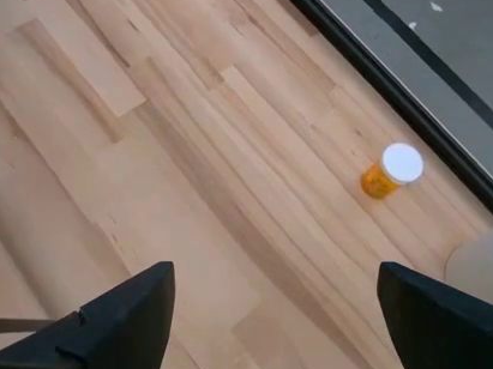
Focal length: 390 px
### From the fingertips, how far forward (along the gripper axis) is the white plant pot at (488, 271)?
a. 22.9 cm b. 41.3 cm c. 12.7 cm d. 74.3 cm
a

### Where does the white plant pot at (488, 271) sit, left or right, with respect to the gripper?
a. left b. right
b

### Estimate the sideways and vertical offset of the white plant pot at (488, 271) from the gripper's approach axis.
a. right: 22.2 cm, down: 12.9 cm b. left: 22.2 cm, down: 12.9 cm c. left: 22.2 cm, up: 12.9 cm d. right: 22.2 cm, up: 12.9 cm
a

